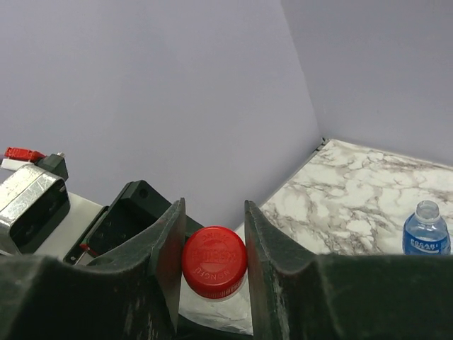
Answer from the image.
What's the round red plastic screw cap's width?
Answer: 0.028 m.
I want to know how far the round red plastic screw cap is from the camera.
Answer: 0.121 m.
